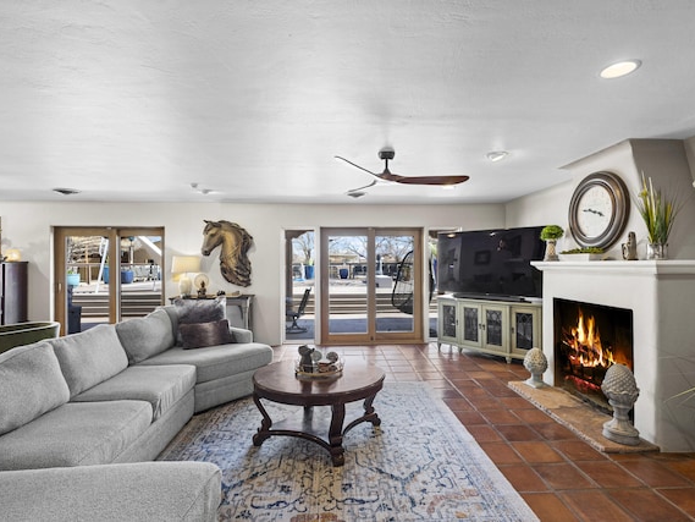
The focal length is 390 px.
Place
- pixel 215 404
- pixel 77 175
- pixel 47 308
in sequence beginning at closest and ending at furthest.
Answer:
pixel 215 404 < pixel 77 175 < pixel 47 308

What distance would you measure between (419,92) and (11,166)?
4.01 metres

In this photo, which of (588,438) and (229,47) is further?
(588,438)

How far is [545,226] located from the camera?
463 centimetres

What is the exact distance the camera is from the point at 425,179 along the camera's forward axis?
122 inches

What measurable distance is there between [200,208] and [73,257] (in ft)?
7.08

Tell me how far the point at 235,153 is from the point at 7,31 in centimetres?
184

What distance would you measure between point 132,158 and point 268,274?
2.96 m

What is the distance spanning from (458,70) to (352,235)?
14.8ft

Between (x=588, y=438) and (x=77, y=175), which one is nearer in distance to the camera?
(x=588, y=438)

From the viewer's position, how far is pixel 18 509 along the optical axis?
4.49 feet

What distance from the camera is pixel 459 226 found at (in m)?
6.39

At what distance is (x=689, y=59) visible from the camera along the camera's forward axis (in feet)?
5.93

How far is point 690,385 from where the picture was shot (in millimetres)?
2700

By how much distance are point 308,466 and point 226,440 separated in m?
0.75

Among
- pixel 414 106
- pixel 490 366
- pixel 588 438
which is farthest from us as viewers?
pixel 490 366

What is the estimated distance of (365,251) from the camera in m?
6.40

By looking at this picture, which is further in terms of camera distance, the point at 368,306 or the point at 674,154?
the point at 368,306

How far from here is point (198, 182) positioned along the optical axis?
462 centimetres

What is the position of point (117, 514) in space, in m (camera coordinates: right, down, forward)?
(-0.77, 0.85, 1.33)

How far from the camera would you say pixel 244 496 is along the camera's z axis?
225 cm

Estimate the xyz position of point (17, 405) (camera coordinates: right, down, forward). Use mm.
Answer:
(-1772, 776, 2147)

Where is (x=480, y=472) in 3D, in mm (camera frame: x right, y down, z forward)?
(847, 1343, 2473)
